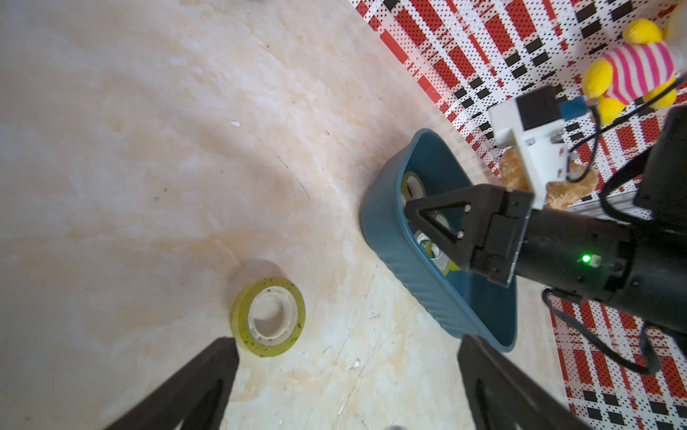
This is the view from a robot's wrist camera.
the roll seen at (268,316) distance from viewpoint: 0.178 m
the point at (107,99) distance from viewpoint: 0.151 m
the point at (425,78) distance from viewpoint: 0.512 m
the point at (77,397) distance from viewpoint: 0.114 m
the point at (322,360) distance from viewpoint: 0.196 m
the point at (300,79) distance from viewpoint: 0.266 m
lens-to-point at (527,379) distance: 0.071 m
